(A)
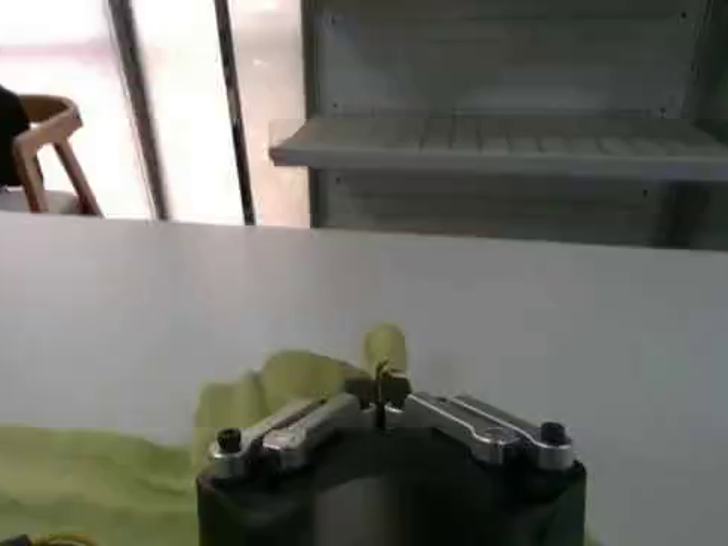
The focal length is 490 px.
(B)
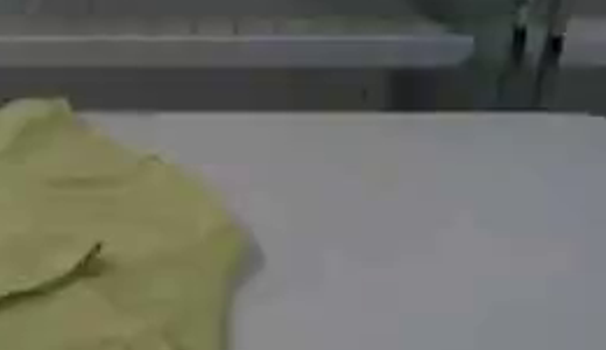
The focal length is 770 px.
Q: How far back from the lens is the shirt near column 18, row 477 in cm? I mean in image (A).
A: 21.5 centimeters
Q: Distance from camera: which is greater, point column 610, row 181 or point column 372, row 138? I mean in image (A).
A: Point column 610, row 181
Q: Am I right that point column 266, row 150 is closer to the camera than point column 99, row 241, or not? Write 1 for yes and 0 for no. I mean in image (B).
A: 0
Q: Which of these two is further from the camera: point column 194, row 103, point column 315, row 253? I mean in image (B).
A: Point column 194, row 103
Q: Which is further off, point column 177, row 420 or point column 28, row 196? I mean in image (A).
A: Point column 28, row 196
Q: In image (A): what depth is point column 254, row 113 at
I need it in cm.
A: 155.6 centimeters
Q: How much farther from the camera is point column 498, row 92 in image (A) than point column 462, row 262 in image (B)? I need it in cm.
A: 86.1 centimeters
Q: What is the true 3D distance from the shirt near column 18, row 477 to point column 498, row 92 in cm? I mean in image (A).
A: 123.0 centimeters
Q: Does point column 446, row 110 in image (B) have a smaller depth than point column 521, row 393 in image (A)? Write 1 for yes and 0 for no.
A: 0
